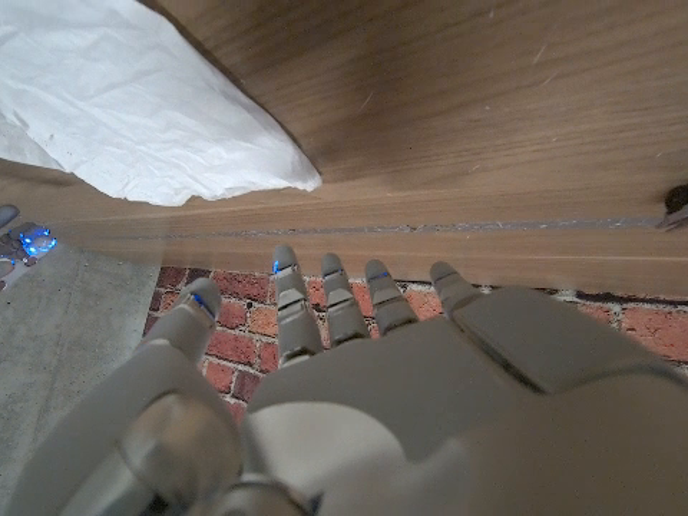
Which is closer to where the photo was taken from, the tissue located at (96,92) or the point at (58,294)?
tissue located at (96,92)
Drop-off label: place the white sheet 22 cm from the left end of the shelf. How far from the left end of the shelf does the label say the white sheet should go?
The label says it should go 22 cm from the left end of the shelf.
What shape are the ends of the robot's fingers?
The ends of the robot's fingers are rounded.
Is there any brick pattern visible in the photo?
Yes, there is.
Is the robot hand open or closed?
It's open.
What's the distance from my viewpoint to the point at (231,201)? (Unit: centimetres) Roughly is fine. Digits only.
31
